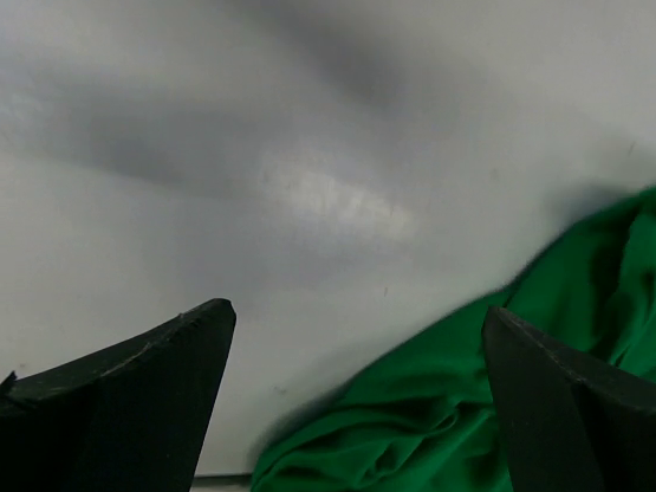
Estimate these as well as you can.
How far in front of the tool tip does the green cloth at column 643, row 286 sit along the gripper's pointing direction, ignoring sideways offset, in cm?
5.9
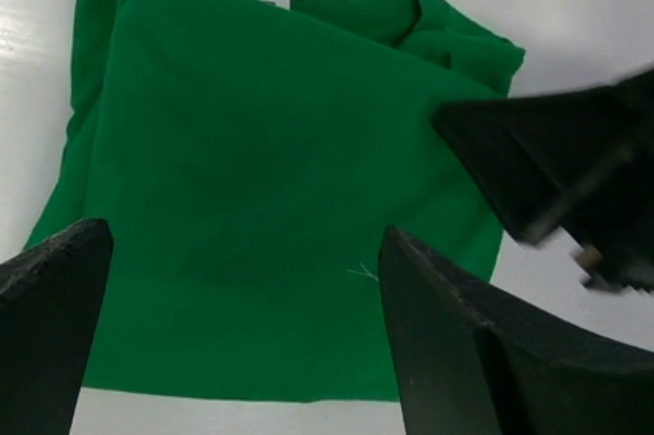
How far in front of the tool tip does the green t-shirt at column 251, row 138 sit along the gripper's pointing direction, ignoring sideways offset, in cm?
10.2
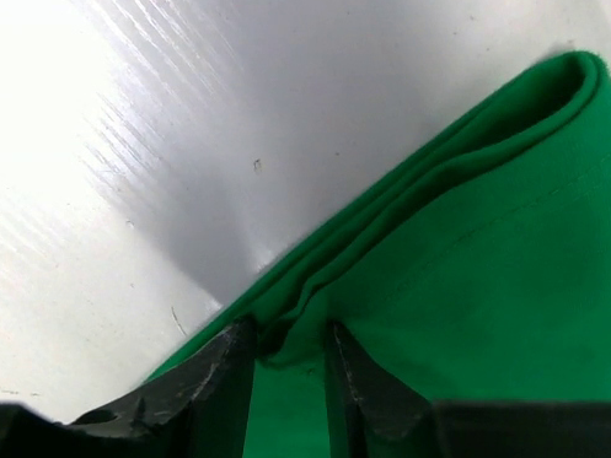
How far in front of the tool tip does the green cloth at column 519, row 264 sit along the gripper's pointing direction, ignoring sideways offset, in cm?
1.0
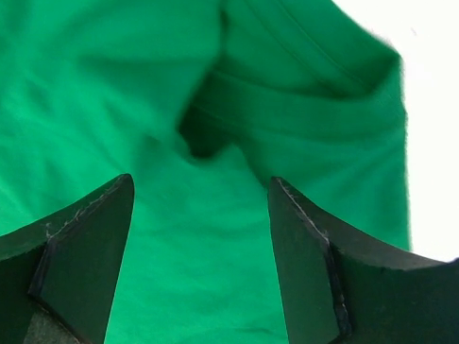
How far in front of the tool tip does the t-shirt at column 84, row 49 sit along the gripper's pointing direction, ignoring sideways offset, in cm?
6.2
